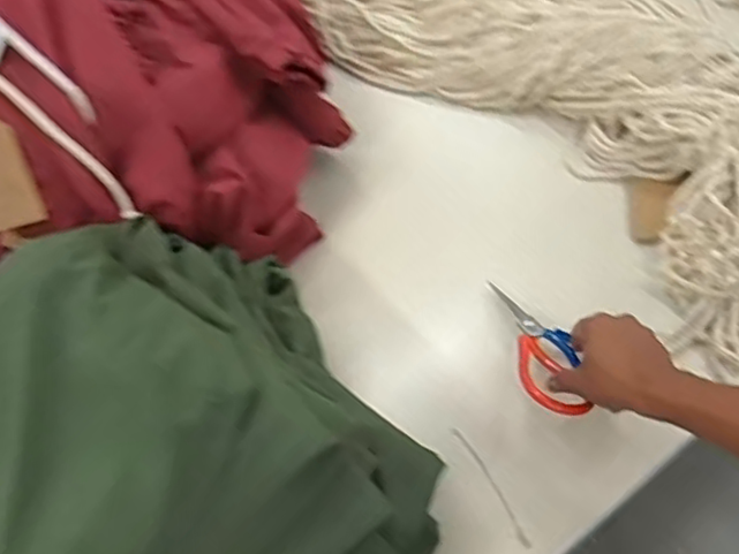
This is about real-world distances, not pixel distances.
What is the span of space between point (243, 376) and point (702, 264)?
45.1cm

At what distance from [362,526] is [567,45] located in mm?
636

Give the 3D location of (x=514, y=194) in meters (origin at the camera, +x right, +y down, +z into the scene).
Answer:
(0.175, -0.097, 0.848)

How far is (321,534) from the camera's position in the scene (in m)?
0.519

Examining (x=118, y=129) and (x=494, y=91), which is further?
(x=494, y=91)

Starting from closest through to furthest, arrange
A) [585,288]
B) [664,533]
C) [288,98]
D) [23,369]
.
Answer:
[23,369], [585,288], [288,98], [664,533]

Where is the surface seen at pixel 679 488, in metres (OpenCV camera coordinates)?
(0.586, 0.400, 1.291)

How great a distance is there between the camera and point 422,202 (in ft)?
2.843

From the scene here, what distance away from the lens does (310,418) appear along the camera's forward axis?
53.9 centimetres

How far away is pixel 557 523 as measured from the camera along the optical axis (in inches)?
24.64

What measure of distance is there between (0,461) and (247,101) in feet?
1.400

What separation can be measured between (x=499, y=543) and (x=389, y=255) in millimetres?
343

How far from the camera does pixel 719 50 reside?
31.64 inches

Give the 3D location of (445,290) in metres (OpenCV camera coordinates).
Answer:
(0.086, 0.016, 0.788)

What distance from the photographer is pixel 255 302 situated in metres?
0.678

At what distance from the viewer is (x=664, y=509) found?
1.287 m

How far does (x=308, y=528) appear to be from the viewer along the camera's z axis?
1.697 ft

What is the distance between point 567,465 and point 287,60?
0.488 meters

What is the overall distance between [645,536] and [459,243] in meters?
0.797

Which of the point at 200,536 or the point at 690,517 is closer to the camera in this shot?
the point at 200,536

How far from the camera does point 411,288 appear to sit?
0.802 meters

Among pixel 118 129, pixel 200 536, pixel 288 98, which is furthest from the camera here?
pixel 288 98

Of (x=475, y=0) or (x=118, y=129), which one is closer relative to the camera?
(x=118, y=129)
